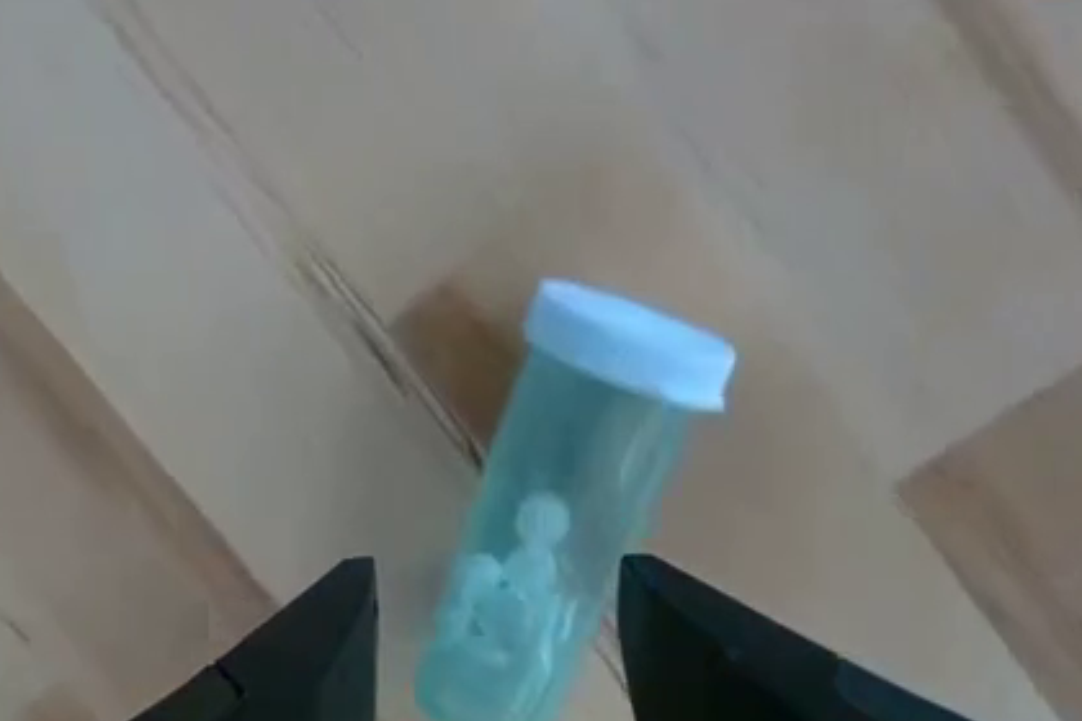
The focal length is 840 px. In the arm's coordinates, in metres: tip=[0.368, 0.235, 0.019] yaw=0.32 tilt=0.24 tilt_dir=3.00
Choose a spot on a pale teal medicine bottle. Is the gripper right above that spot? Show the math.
Pale teal medicine bottle: pixel (624, 377)
Going straight down, the gripper lands at: (524, 554)
Error right in the image ≈ 0.012 m
Error up in the image ≈ 0.028 m
Image right, in the arm's axes = (cos(yaw), sin(yaw)) = (cos(0.32), sin(0.32)) = (0.949, 0.315)
Image up, in the arm's axes = (-sin(yaw), cos(yaw)) = (-0.315, 0.949)
Move = error right × image right + error up × image up = 0.012 × (0.949, 0.315) + 0.028 × (-0.315, 0.949) = (0.003, 0.030) m
New position = tip + move = (0.368, 0.235) + (0.003, 0.030) = (0.371, 0.265) m
Distance to move = √(0.003² + 0.030²) = 0.030 m
Lined up (within 0.02 m)? 0.030 ≥ 0.02, so no
